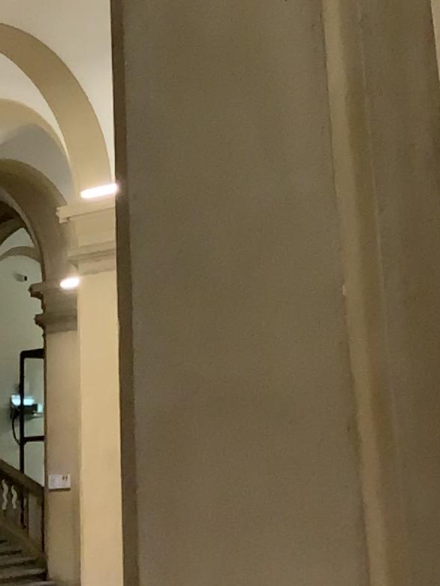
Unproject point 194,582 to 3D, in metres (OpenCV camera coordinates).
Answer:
(-0.05, 0.58, 2.54)

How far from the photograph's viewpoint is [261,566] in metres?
2.45

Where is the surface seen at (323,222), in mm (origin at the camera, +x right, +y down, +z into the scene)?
(212, -143, 2448)

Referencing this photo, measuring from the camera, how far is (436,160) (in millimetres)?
2590

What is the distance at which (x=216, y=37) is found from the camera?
8.66ft

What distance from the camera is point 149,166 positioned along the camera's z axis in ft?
8.92

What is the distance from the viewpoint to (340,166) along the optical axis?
245cm

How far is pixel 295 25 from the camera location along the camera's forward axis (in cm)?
253

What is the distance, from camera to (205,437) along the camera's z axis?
2.56 meters

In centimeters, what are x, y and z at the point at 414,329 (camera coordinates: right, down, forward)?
(40, 7, 251)

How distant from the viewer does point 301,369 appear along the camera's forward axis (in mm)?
2445

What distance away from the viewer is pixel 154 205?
8.86ft
